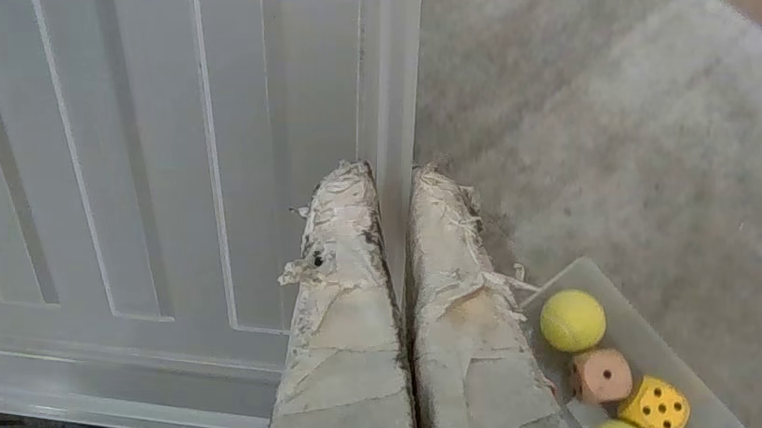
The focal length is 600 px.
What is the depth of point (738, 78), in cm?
75.7
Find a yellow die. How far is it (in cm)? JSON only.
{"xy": [656, 407], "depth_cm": 58.2}
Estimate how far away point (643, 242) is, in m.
0.692
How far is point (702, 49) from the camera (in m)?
0.774
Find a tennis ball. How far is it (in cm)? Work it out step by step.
Location: (573, 313)
Edge pixels: (540, 321), (605, 321)
Size in pixels = 605 - 540 = 65 px
True size ~ 6.3 cm
Depth = focal length * true size / size in pixels = 600 * 6.3 / 65 = 58.2 cm
